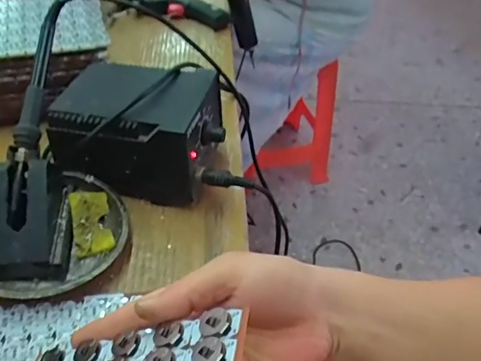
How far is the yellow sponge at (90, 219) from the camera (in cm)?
44.3
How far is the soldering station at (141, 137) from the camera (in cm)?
49.4
